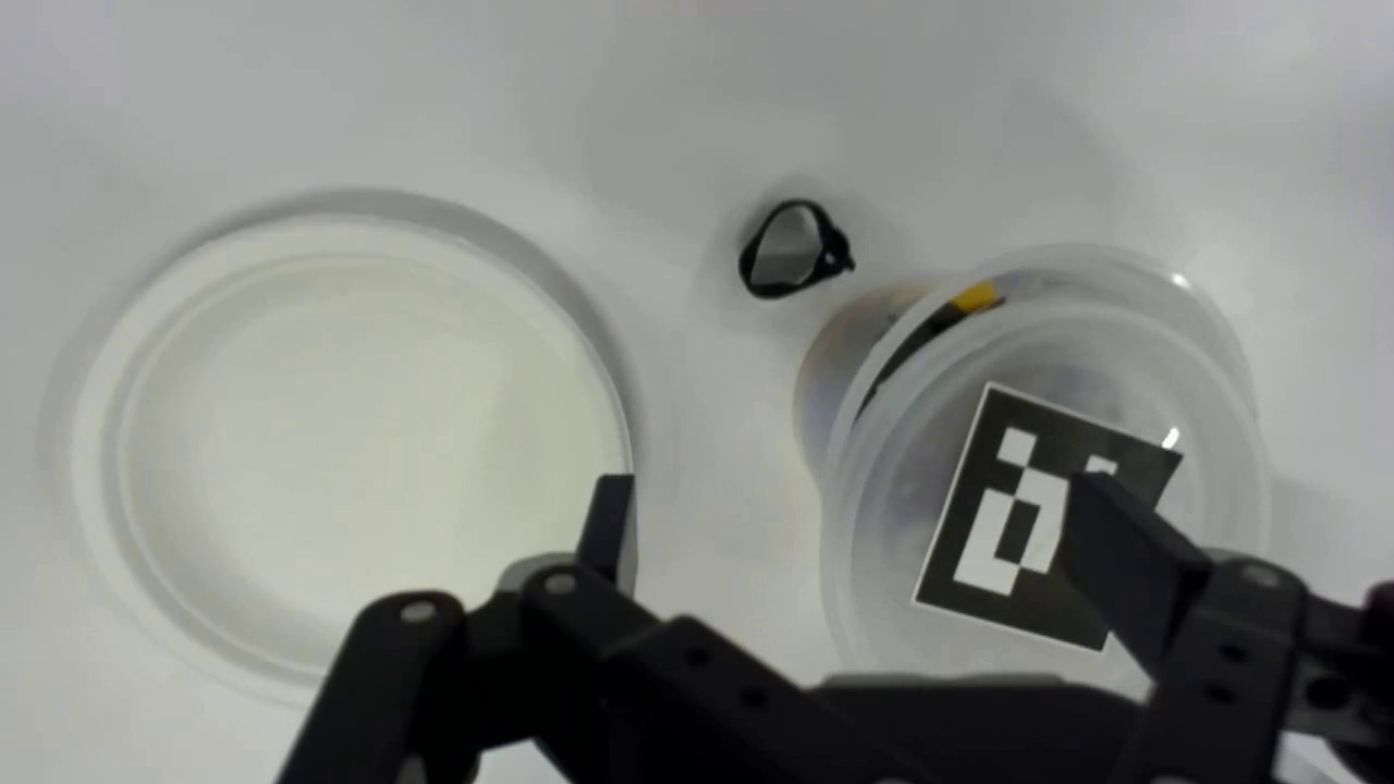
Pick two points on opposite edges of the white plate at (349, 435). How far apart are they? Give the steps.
Physical span: about 14.6 cm
Opposite edges: (96, 566), (560, 294)
Span in the image = sqrt((560 - 96)^2 + (566 - 294)^2) = 538 px
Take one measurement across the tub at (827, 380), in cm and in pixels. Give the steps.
Physical span: about 11.1 cm
Opposite edges: (822, 514), (1261, 445)
Span in the image = sqrt((1261 - 822)^2 + (514 - 445)^2) = 444 px
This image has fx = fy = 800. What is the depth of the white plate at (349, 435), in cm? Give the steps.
Distance from the camera = focal length * physical span / span in the image = 800 * 14.6 / 538 = 21.7 cm
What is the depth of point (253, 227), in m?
0.217
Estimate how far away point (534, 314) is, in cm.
22.2
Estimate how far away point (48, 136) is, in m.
0.204
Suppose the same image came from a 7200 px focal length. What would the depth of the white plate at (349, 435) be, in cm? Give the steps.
Distance from the camera = focal length * physical span / span in the image = 7200 * 14.6 / 538 = 195.4 cm
